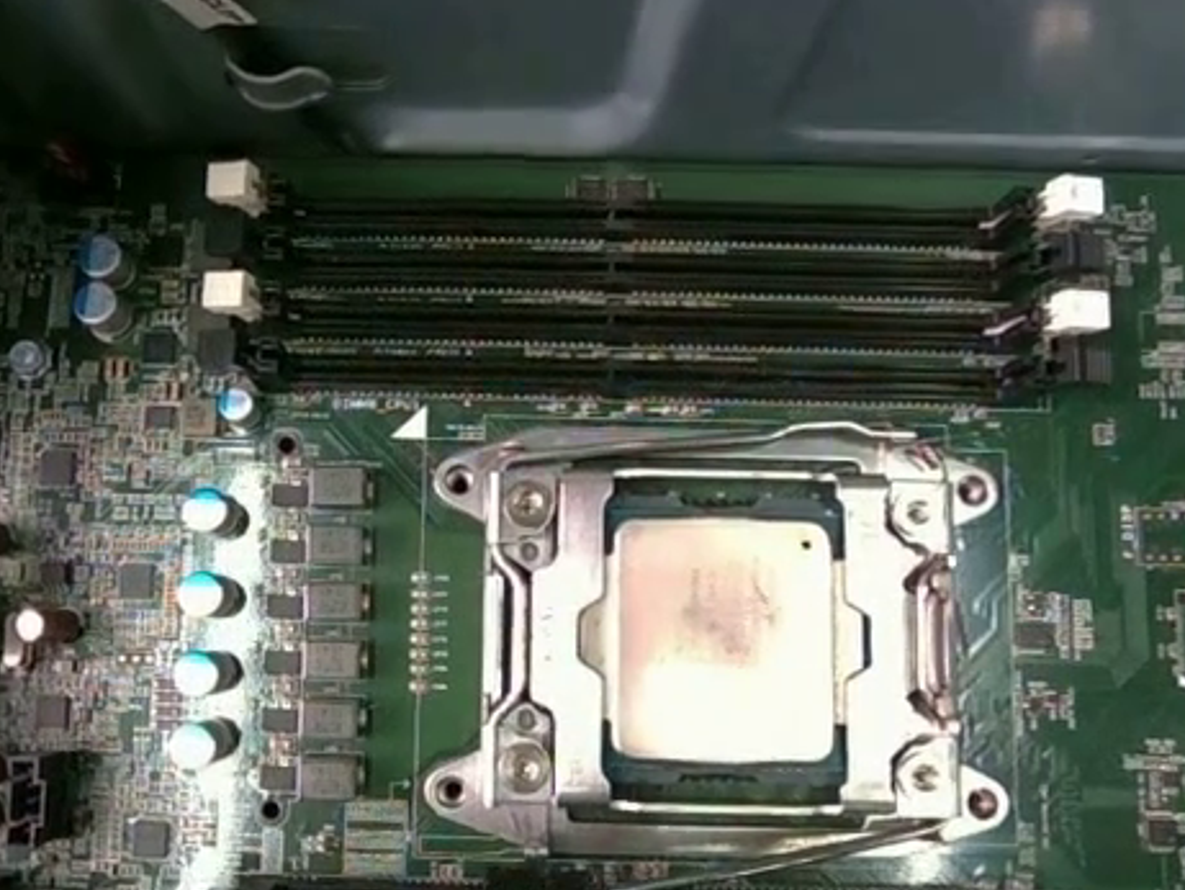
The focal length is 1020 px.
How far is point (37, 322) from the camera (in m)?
0.193
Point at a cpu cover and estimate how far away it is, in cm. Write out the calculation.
Location: (538, 634)
Edge pixels: (485, 645), (955, 639)
Span in pixels = sqrt((955 - 485)^2 + (645 - 639)^2) = 470 px
Real span ≈ 8.3 cm
Depth = focal length * real span / span in pixels = 1020 * 8.3 / 470 = 18.0 cm
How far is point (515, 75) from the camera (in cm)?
17.7
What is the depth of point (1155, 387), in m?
0.188
